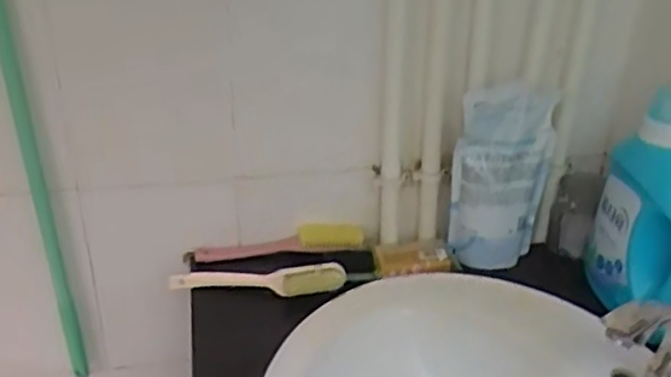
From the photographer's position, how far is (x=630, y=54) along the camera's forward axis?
2.897ft

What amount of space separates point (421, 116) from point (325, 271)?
0.224 metres

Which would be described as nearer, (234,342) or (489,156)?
(234,342)

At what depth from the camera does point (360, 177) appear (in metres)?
0.890

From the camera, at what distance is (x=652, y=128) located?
738 millimetres

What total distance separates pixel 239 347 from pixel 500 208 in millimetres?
359

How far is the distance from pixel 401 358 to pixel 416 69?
1.098ft

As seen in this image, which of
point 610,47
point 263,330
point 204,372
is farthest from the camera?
point 610,47

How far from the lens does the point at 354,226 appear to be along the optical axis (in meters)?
0.925

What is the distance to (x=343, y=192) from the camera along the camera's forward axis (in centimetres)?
90.4

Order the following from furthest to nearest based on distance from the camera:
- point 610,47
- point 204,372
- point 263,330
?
point 610,47 > point 263,330 > point 204,372

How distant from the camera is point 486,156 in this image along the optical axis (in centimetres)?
83.2

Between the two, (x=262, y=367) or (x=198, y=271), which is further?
(x=198, y=271)

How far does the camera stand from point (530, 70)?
85.1 cm

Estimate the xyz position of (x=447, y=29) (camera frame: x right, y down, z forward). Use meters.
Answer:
(0.130, -0.185, 0.805)

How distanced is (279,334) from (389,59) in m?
0.337

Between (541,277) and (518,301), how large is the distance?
0.603 ft

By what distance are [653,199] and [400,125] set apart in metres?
0.300

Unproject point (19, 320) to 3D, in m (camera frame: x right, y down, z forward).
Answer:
(-0.487, 0.204, 1.066)

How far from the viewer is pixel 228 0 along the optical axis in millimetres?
678

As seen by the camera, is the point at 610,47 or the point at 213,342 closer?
the point at 213,342

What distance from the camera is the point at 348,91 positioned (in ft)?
3.657

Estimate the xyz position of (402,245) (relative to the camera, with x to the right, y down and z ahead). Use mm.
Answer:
(88, 76, 911)
